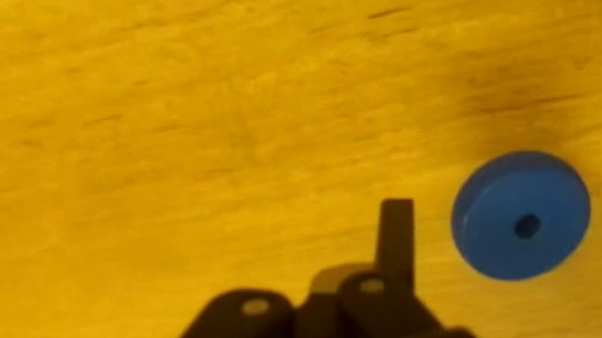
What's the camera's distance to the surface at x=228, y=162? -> 0.235 metres
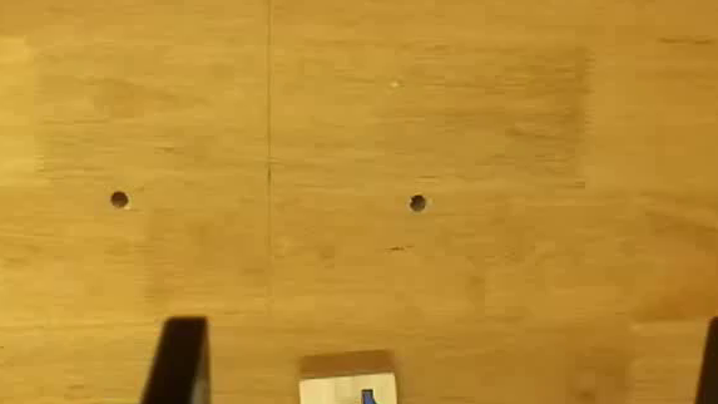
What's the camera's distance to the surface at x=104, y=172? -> 0.485 metres
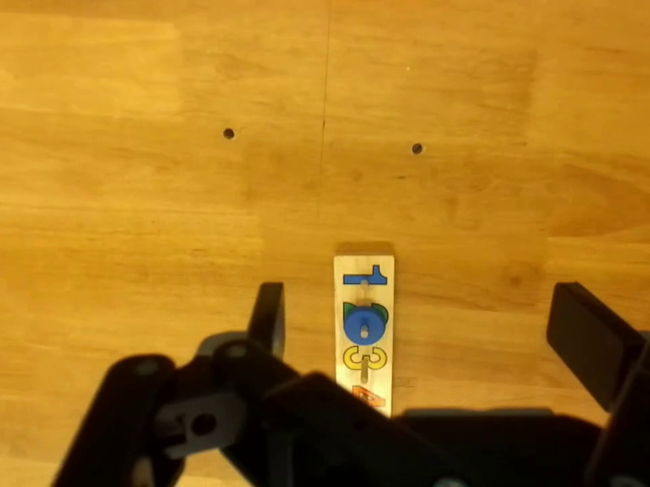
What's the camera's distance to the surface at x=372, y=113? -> 0.412 metres
